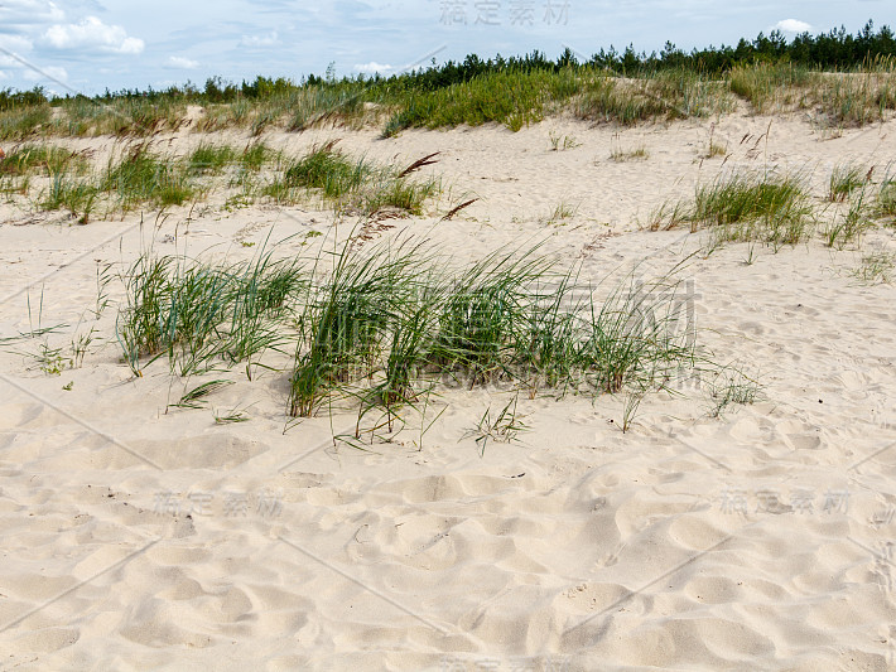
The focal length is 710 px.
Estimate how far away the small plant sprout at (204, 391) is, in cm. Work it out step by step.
Edge pixels: (168, 405), (233, 382)
Physical size ≈ 35.4 cm
Apparent size = sqrt((233 - 168)^2 + (405 - 382)^2) = 69 px
Depth = focal length * physical size / apparent size = 710 * 35.4 / 69 = 364.3 cm
